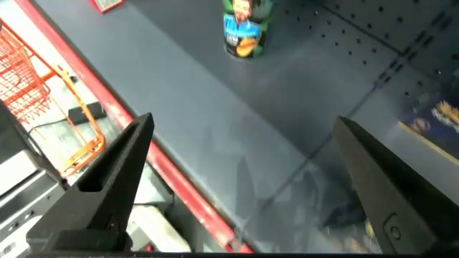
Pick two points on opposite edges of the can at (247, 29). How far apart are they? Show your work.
Physical size ≈ 6.1 cm
Endpoints: (224, 29), (267, 29)
Size in pixels = 267 − 224 = 43 px
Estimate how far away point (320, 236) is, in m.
0.280
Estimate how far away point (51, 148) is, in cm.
126.5
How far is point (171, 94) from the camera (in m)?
0.350
